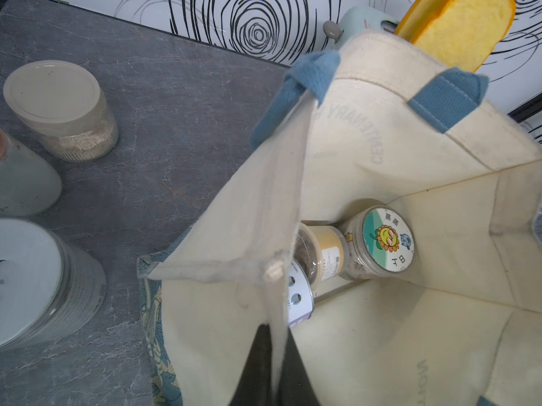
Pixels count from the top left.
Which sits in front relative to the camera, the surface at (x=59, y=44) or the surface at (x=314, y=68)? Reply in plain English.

Of the surface at (x=59, y=44) and the surface at (x=314, y=68), the shallower in depth is the surface at (x=314, y=68).

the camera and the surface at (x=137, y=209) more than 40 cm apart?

No.

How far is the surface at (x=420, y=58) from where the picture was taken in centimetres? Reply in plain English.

The depth of the surface at (x=420, y=58) is 15.9 cm.

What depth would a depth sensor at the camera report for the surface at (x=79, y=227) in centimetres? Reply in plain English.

The depth of the surface at (x=79, y=227) is 26.3 cm.

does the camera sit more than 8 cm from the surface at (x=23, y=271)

Yes.

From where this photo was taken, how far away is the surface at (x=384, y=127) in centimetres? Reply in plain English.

The surface at (x=384, y=127) appears at a camera distance of 20.2 cm.

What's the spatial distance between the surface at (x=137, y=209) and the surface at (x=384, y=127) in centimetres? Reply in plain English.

distance from the surface at (x=137, y=209) to the surface at (x=384, y=127) is roughly 29.2 cm

